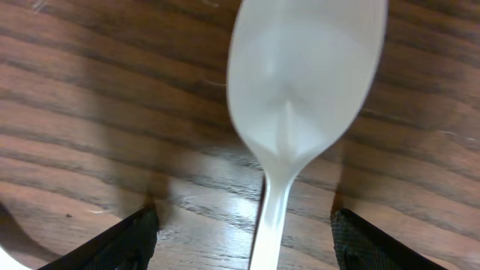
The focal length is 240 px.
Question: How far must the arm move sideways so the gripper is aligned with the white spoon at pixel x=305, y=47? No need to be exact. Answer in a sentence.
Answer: With respect to the gripper tips, the lateral displacement of the white spoon at pixel x=305, y=47 is 18 millimeters to the right.

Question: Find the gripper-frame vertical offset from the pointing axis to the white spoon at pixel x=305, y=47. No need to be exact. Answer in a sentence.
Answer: The gripper's vertical error to the white spoon at pixel x=305, y=47, expressed in its own frame, is 64 millimeters up.

